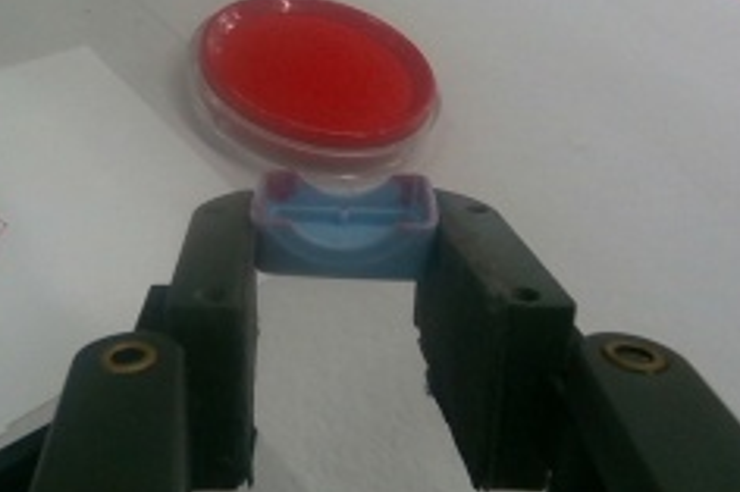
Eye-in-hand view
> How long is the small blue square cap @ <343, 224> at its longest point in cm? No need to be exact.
2
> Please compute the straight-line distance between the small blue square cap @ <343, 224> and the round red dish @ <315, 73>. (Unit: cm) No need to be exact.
14
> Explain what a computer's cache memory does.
It keeps frequently used data close to the processor so that it can be accessed quickly.
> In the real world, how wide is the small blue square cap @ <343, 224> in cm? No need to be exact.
1
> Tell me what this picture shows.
A dark two-fingered gripper holds a small blue plastic piece in front of a round red dish with a clear rim on a pale surface.
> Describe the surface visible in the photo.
It is a plain, whitish surface with what looks like a sheet of white paper on the left.
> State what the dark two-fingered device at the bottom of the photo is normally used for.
It is a gripper, used for grasping and holding objects.
